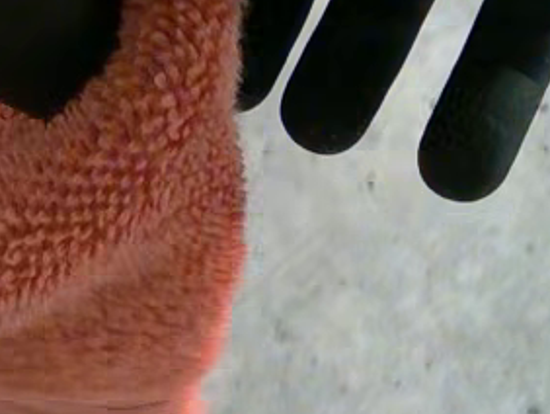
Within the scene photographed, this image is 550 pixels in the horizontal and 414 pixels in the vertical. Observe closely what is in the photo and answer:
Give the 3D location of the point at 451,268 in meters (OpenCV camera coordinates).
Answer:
(0.151, 0.052, 0.676)

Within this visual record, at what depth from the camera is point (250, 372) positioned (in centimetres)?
56.4

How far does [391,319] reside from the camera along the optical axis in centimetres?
63.0

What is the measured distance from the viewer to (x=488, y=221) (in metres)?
0.713

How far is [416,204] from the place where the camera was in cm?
68.6

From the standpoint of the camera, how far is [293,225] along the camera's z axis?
625 mm

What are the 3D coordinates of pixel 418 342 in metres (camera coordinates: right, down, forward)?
(0.114, 0.109, 0.632)

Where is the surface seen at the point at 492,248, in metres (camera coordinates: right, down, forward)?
(0.193, 0.037, 0.702)

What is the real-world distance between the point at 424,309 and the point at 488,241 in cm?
10.4

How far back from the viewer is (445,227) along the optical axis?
69.0 centimetres

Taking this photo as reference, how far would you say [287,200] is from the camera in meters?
0.633

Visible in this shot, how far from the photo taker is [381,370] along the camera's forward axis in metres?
0.609

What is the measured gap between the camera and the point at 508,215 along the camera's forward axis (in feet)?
2.381
